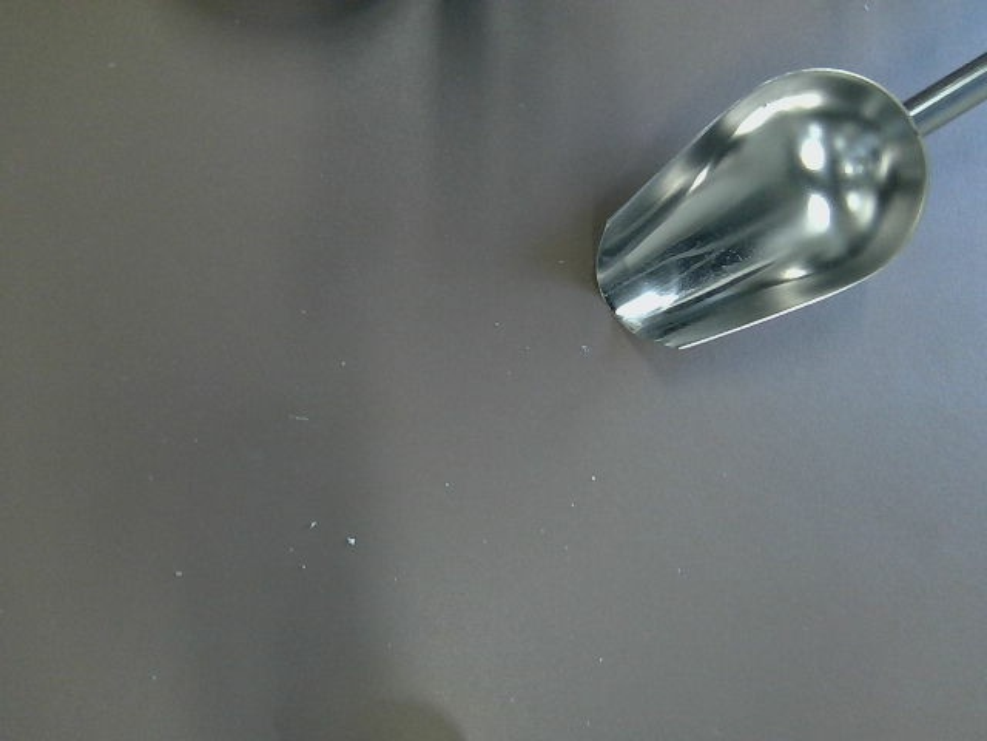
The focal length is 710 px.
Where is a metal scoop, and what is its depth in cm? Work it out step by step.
Location: (796, 193)
Edge pixels: (740, 102), (867, 275)
Span in the image = sqrt((867 - 740)**2 + (275 - 102)**2) = 215 px
Actual span ~ 9.6 cm
Depth = focal length * actual span / span in the image = 710 * 9.6 / 215 = 31.7 cm
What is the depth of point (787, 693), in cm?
34.5
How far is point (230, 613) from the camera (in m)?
0.33
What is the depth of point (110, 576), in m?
0.32
